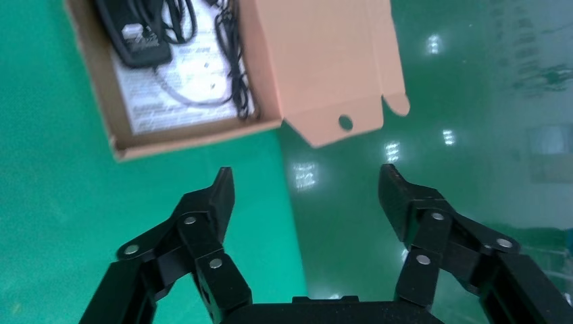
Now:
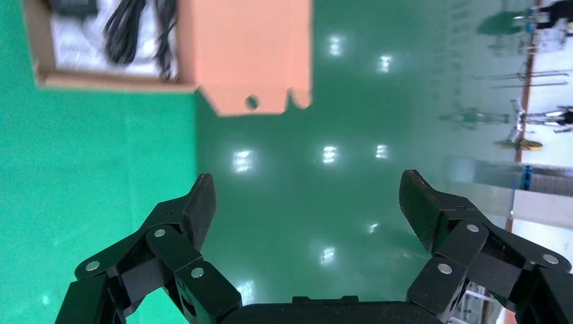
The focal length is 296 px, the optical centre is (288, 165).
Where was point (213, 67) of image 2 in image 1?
[296, 93]
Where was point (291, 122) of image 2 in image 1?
[394, 134]
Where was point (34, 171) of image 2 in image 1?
hidden
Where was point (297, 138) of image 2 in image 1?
[400, 153]
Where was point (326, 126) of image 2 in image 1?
[430, 131]
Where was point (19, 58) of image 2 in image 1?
[98, 133]
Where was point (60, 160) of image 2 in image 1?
hidden
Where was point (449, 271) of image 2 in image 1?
on the gripper
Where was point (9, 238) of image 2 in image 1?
out of view
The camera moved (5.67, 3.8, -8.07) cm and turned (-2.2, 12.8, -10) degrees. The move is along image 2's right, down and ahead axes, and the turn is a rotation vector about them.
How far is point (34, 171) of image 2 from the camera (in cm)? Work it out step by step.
Same point in image 1: hidden, so can't triangulate
Estimated depth ≈ 33.6 cm
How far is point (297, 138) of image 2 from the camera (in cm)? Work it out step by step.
Same point in image 1: (400, 153)
Lens distortion: small
Without the rotation = (400, 153) rotated by (2.2, -12.8, 10) degrees = (331, 156)
Parallax in x = 331 - 297 = 34 px
Pixels from centre = 331 - 288 = 43 px
Depth = (focal length * move right - pixels from centre * move ahead) / parallax = (296 * 5.67 - 43 * (-8.07)) / 34 = (1678.32 - (-347.01)) / 34 = 2025.33 / 34 = 59.6 cm
